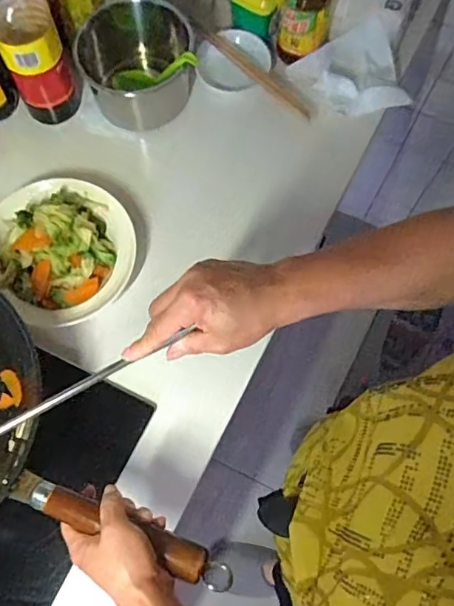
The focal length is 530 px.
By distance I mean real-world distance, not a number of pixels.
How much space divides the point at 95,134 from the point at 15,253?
22.4cm

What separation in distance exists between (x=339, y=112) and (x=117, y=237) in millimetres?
348

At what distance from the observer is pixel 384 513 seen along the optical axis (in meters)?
0.298

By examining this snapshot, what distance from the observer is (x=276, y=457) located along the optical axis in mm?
1285

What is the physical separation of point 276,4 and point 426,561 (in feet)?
2.261

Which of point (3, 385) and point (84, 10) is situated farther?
point (84, 10)

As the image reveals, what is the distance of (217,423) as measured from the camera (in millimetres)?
619

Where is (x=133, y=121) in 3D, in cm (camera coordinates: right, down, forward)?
(-12.8, -24.1, 74.2)

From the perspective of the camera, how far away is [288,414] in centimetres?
130.6

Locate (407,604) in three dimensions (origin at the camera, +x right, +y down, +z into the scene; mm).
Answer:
(90, 151, 253)

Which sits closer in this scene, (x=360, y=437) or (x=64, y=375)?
(x=360, y=437)

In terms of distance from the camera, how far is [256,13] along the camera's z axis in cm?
75.8

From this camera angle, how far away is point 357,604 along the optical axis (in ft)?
0.900

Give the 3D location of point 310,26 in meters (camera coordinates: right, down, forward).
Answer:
(0.106, -0.351, 0.733)

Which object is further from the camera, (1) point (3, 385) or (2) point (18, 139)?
(2) point (18, 139)

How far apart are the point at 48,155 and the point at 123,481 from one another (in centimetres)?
46.5

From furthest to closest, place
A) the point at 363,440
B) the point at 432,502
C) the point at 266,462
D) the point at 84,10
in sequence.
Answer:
the point at 266,462 → the point at 84,10 → the point at 363,440 → the point at 432,502

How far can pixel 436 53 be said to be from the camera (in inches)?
38.62

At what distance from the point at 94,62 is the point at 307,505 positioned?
0.593 metres

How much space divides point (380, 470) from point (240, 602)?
102.0 centimetres

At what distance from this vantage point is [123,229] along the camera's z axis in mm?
650

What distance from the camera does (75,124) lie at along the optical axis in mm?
761

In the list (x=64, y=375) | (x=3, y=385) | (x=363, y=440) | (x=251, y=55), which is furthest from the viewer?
(x=251, y=55)
